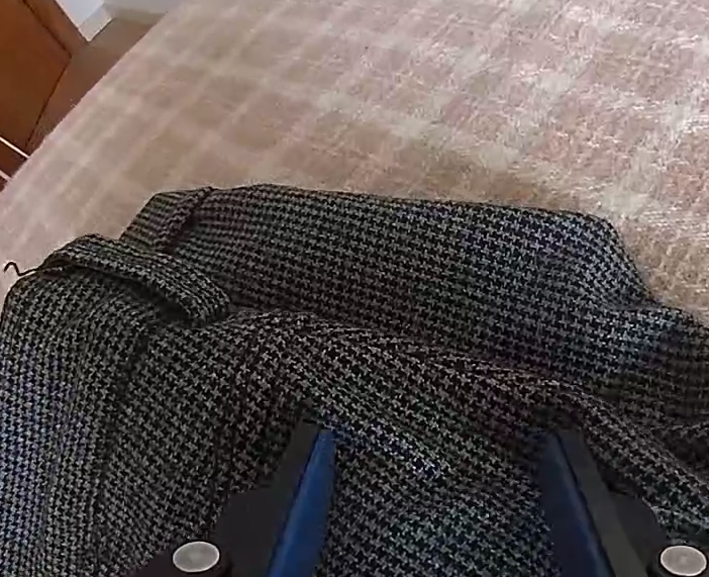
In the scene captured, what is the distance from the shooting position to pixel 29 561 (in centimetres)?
12.4

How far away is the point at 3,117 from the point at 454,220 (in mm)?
1481

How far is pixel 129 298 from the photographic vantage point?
142 mm

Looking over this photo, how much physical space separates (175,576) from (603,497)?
0.06 meters

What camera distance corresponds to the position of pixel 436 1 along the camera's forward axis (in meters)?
0.26

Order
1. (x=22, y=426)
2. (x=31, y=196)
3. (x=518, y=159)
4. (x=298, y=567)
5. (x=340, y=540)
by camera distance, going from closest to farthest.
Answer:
(x=298, y=567)
(x=340, y=540)
(x=22, y=426)
(x=518, y=159)
(x=31, y=196)

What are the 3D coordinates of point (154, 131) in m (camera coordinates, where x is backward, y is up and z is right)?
(-0.299, 0.078, -0.104)

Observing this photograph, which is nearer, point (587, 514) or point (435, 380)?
point (587, 514)

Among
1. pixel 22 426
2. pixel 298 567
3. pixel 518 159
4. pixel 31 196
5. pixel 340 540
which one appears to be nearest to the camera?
pixel 298 567

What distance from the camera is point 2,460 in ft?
0.44

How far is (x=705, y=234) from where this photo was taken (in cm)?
15.1

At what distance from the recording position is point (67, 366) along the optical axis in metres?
0.14

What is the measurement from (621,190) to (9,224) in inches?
12.73

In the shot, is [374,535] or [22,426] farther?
[22,426]

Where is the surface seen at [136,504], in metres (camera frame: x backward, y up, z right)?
(-0.121, -0.045, -0.047)

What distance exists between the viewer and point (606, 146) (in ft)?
0.59

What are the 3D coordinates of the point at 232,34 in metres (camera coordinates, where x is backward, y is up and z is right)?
(-0.320, 0.139, -0.070)

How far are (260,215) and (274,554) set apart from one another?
0.373 ft

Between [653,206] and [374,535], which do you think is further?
[653,206]

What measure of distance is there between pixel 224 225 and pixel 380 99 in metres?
0.09

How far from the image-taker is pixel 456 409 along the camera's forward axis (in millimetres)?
108

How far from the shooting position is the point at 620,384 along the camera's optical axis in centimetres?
12.2
